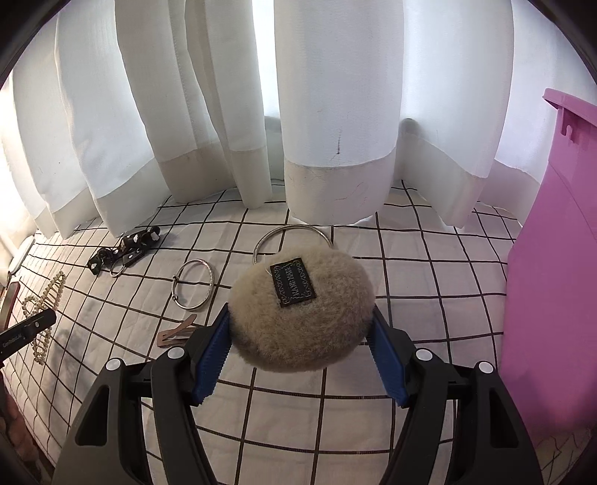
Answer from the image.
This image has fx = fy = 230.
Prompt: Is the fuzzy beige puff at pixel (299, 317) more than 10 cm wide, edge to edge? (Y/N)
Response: N.

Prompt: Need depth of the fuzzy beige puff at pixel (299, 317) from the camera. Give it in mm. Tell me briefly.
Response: The range from the camera to the fuzzy beige puff at pixel (299, 317) is 96 mm.

